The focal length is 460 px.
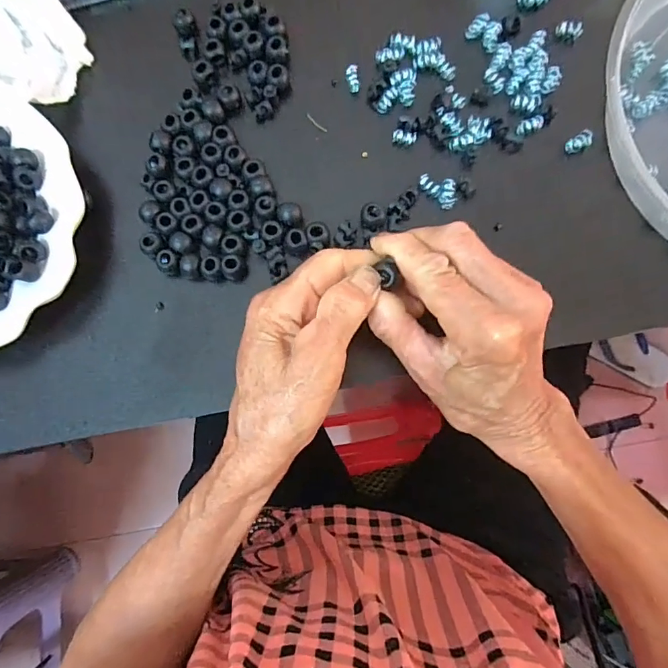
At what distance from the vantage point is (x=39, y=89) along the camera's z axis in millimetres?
301

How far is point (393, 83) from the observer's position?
308 millimetres

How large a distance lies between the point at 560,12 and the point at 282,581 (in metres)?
0.441

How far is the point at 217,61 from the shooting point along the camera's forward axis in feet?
1.038

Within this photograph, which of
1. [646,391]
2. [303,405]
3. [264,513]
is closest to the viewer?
[303,405]

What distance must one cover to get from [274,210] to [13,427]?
0.730 feet

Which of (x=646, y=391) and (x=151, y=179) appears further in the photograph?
(x=646, y=391)

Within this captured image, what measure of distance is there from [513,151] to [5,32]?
1.162 ft

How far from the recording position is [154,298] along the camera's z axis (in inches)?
11.62

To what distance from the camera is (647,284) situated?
0.300 metres

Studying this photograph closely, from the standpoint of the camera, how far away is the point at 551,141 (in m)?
0.307

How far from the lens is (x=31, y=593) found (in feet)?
2.955

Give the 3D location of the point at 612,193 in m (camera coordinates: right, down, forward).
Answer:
(0.171, -0.086, 0.302)

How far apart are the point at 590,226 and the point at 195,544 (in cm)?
31.0

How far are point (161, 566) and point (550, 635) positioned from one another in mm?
338

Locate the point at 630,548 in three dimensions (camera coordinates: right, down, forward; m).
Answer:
(0.155, 0.113, 0.249)

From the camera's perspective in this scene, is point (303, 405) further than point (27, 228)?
No

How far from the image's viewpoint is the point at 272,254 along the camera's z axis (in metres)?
0.287

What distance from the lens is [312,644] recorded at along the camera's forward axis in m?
0.231

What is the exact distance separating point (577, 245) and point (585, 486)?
6.10 inches

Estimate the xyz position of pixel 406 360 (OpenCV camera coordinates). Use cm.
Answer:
(3.7, 1.4, 24.3)

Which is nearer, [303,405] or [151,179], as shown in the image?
[303,405]

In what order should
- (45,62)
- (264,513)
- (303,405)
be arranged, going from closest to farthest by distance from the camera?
(303,405) < (45,62) < (264,513)
